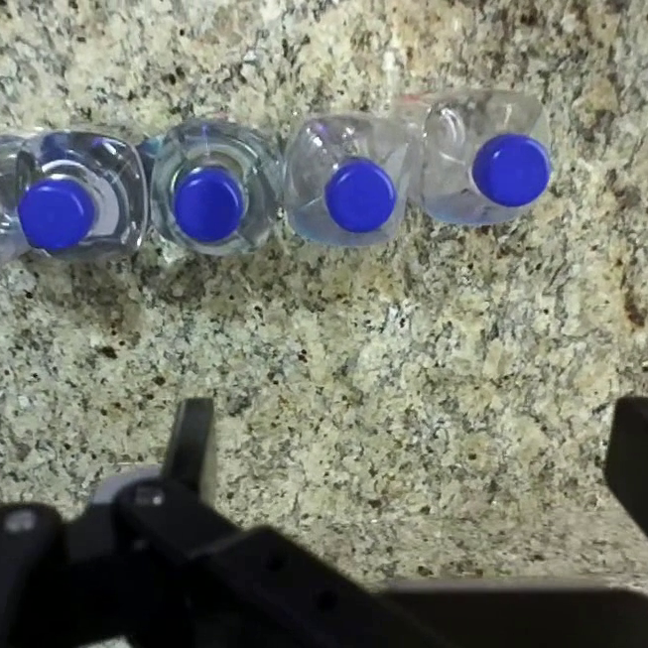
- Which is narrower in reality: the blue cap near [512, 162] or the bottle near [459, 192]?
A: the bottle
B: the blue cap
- B: the blue cap
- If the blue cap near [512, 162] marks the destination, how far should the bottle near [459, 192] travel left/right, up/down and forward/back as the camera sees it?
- 0.4in to the right, 0.1in up, 1.7in back
